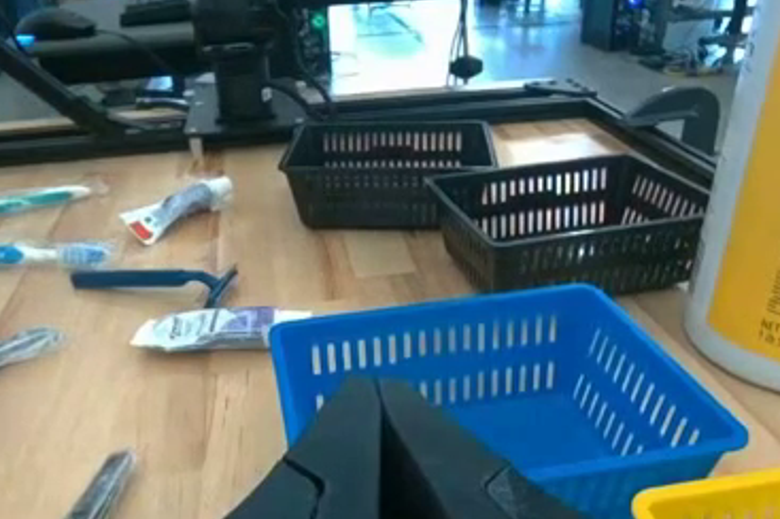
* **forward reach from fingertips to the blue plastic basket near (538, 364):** 197 mm
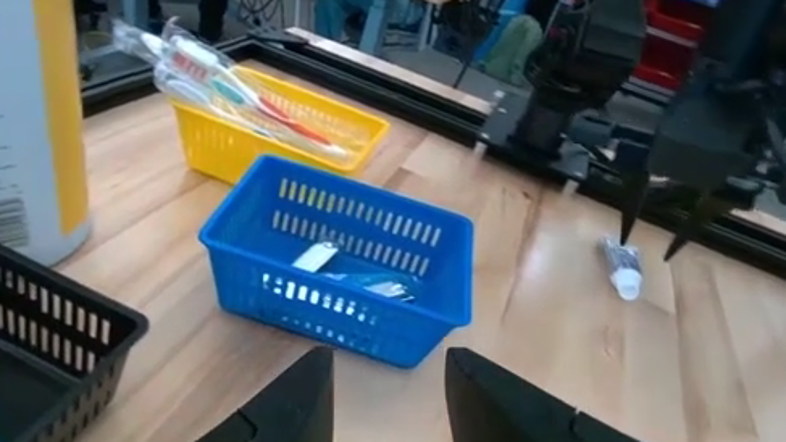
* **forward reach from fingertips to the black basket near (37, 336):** 132 mm
